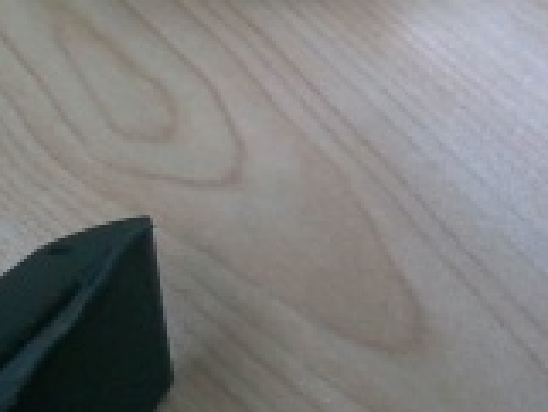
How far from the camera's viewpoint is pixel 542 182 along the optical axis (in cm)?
10.4

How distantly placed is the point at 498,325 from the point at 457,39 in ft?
0.160

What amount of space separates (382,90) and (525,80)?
23 mm

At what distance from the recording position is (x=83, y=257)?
77mm

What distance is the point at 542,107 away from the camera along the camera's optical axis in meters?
0.110

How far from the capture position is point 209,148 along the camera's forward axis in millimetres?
119

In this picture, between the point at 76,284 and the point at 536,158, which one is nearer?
the point at 76,284

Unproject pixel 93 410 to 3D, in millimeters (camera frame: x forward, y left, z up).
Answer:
(73, 16, -19)

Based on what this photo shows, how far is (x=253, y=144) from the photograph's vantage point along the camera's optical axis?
0.117m

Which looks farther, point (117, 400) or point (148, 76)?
point (148, 76)

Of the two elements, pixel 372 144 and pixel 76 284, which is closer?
pixel 76 284

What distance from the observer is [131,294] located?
0.259 feet

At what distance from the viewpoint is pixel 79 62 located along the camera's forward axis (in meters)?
0.130

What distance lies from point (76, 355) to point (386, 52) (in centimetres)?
7.2

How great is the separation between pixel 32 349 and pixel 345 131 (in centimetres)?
6.2

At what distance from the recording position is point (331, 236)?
0.108 metres

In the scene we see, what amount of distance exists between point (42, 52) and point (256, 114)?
3.8 cm

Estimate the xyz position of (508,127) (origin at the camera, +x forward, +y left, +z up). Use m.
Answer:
(0.109, -0.036, 0.012)

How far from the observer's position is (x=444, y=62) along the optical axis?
0.117 meters

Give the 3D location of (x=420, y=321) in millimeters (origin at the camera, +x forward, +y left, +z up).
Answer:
(100, -20, -16)

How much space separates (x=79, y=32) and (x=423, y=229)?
68mm
